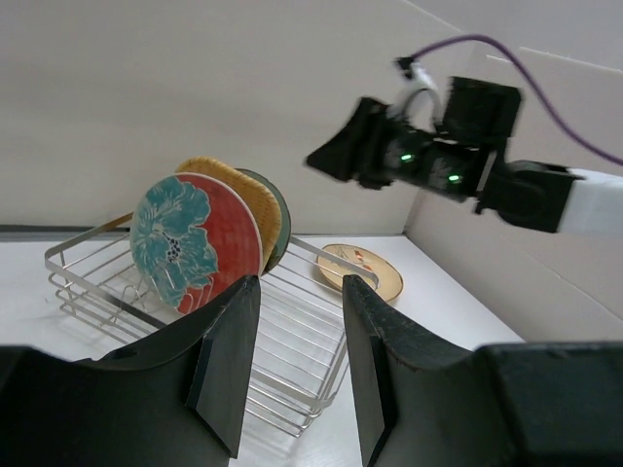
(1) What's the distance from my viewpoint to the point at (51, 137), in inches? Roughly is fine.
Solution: About 24 inches
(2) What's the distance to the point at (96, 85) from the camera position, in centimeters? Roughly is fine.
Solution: About 59 centimeters
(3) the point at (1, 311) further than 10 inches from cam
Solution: Yes
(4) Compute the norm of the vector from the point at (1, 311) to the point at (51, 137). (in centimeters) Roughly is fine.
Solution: About 28 centimeters
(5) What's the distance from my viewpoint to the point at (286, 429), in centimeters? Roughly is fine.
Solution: About 48 centimeters
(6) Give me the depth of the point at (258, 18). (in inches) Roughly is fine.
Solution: About 26 inches
